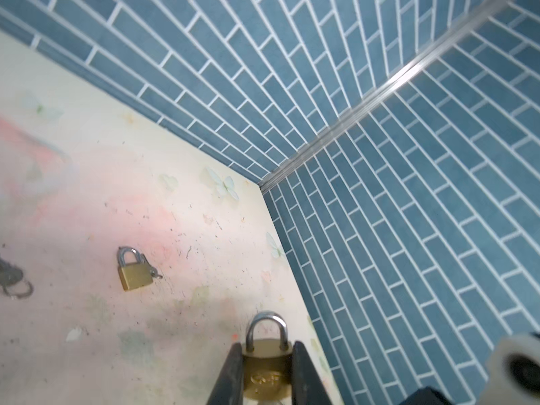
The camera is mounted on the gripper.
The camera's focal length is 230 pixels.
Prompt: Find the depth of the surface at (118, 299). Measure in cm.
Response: 25.7 cm.

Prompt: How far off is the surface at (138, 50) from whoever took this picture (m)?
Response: 0.436 m.

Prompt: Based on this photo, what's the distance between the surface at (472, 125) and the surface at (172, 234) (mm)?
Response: 744 mm.

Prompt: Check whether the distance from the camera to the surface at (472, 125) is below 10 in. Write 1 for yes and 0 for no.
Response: 0

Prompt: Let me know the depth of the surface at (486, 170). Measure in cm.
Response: 55.6 cm.

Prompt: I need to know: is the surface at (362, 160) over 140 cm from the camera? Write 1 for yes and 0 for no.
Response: 0

